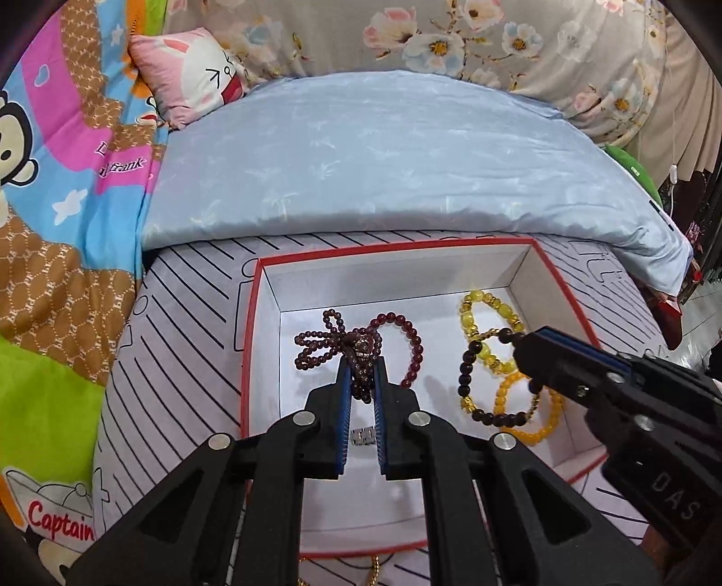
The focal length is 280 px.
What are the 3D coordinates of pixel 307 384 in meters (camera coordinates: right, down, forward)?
(-0.040, 0.067, 0.193)

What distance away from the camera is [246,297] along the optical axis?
0.789 feet

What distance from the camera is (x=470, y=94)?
2.218 ft

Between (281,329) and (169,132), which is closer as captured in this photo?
(281,329)

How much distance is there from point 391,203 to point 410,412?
0.23 m

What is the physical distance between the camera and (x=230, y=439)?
0.211ft

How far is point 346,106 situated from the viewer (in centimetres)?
51.3

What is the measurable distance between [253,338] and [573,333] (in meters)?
0.23

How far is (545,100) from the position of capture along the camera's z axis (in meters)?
0.70

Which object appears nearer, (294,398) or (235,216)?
(294,398)

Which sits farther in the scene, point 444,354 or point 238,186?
point 238,186

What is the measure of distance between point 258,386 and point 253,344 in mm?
25

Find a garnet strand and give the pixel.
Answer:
(316, 347)

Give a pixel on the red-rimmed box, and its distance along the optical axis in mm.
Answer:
[253, 316], 159 mm

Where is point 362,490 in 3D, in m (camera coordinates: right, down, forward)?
(0.001, 0.127, 0.146)

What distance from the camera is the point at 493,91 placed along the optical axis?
0.72m

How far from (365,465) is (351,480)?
1.4 centimetres

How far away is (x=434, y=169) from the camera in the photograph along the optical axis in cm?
32.8

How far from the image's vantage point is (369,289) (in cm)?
22.4
